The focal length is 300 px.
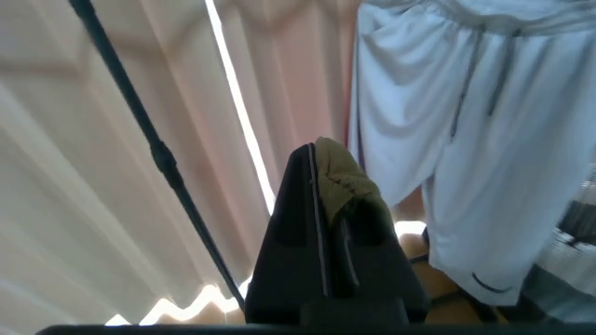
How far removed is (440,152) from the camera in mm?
579

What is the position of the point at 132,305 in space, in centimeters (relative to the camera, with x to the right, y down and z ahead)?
(-57.6, 49.2, 107.2)

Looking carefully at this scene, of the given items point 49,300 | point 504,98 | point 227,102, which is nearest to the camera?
point 504,98

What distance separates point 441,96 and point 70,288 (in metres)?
1.105

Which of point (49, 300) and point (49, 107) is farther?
point (49, 300)

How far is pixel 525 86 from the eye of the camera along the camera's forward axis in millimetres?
422

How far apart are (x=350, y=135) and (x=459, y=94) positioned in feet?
0.854

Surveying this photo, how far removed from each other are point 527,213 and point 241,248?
30.29 inches

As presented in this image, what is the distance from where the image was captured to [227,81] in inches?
23.38

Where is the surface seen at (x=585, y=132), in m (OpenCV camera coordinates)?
(0.390, -0.047, 0.405)

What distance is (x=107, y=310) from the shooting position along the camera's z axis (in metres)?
1.033

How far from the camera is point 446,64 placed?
1.599 feet

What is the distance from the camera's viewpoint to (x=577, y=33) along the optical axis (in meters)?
0.362

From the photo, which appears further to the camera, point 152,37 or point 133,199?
point 133,199

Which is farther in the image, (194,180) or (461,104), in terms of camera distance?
(194,180)

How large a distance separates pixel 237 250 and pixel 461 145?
0.739m

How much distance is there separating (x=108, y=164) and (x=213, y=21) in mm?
407

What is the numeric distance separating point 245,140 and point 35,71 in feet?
1.276

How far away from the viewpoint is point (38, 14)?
45.5 centimetres

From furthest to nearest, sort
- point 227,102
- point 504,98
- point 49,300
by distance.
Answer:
point 49,300 > point 227,102 > point 504,98

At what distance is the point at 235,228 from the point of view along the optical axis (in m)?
0.916

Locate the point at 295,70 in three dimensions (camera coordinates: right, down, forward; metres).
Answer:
(0.001, -0.197, 0.617)

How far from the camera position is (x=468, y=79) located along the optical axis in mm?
468
